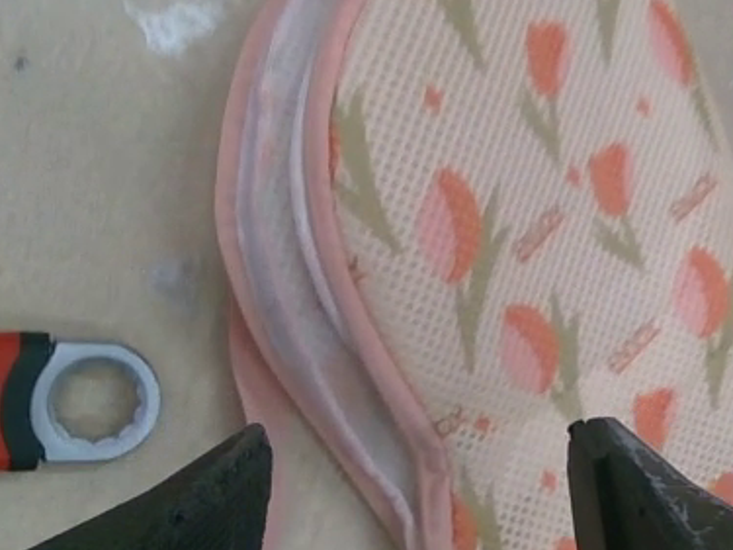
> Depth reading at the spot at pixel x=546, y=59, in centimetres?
The spot at pixel x=546, y=59 sits about 24 cm away.
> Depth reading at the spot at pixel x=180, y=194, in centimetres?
The spot at pixel x=180, y=194 sits about 24 cm away.
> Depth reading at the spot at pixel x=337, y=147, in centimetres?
The spot at pixel x=337, y=147 sits about 22 cm away.
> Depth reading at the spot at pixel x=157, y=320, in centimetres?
The spot at pixel x=157, y=320 sits about 23 cm away.
